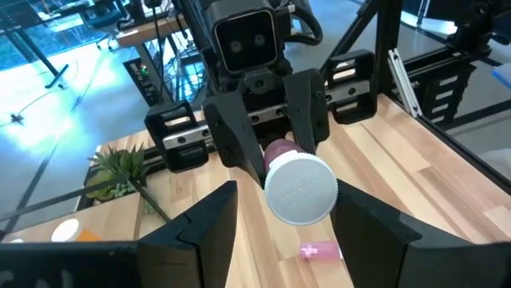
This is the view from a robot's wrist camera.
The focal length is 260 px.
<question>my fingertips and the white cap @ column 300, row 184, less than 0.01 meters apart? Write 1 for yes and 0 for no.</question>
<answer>0</answer>
